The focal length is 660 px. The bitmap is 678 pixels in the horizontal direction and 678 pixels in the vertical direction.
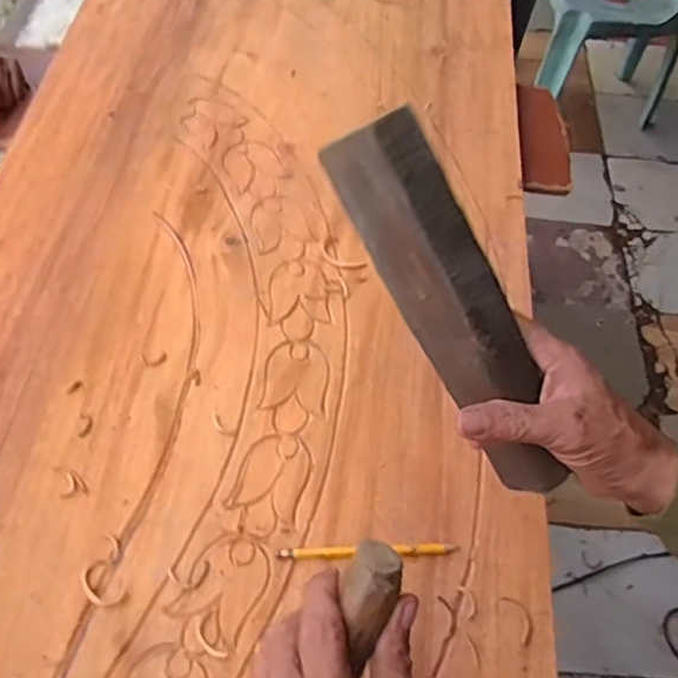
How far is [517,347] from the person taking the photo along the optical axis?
41.9 centimetres

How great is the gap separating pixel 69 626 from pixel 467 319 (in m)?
0.38

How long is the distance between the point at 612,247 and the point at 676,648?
1086 millimetres

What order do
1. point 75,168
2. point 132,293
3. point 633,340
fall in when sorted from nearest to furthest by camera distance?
point 132,293
point 75,168
point 633,340

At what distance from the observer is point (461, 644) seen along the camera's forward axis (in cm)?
50.4

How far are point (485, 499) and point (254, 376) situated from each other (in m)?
0.24

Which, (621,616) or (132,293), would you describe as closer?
(132,293)

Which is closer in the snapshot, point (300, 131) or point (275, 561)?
point (275, 561)

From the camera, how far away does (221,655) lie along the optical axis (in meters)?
0.50

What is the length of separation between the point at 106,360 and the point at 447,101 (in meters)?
0.51

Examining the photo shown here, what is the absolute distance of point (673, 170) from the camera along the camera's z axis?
2110mm

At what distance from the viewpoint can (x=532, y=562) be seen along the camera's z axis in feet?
1.77

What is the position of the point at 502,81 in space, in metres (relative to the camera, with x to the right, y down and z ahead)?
(0.210, -0.330, 0.840)

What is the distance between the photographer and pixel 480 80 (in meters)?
0.84

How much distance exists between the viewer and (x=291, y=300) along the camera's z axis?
66.6 cm

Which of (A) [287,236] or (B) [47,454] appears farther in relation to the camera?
(A) [287,236]

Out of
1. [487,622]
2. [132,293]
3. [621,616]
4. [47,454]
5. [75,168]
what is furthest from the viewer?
[621,616]

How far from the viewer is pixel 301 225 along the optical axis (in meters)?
0.71

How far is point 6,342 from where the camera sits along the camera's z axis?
631 mm

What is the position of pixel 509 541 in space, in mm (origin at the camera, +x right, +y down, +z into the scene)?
(142, 168, 548)

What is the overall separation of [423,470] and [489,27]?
0.65 metres

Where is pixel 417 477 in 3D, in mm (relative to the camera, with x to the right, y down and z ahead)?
(69, 121, 574)

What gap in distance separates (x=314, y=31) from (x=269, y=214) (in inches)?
12.74
